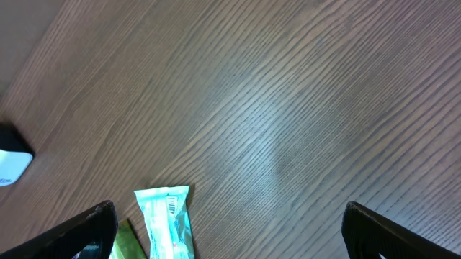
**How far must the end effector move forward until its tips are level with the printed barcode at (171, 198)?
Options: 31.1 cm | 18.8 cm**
18.8 cm

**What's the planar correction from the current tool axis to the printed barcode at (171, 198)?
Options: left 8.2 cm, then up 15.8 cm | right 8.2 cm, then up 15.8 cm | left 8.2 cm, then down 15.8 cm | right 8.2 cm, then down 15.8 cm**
left 8.2 cm, then down 15.8 cm

